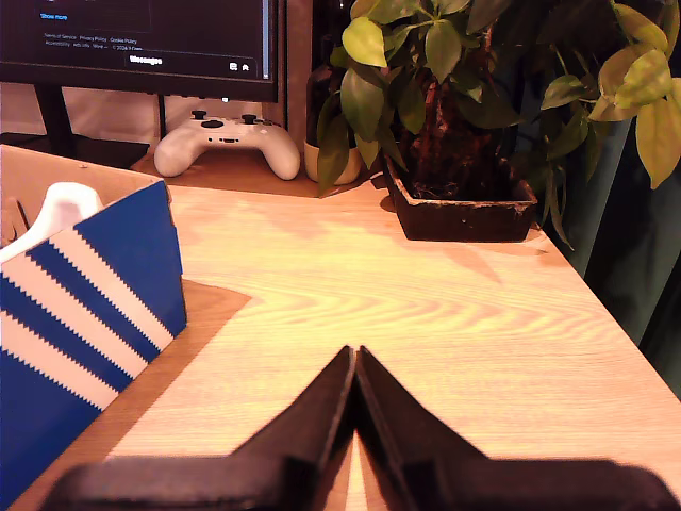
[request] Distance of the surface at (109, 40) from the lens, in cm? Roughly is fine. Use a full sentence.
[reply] The surface at (109, 40) appears at a camera distance of 41 centimeters.
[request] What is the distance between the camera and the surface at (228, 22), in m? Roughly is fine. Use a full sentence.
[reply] The estimated depth of the surface at (228, 22) from the camera is 0.40 meters.
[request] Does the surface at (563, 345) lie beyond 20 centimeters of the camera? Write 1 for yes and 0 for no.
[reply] 1
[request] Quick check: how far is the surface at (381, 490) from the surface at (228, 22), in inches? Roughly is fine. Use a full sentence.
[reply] Measured in 3D, the distance from the surface at (381, 490) to the surface at (228, 22) is 16 inches.
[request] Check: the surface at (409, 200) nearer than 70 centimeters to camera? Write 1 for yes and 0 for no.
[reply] 1
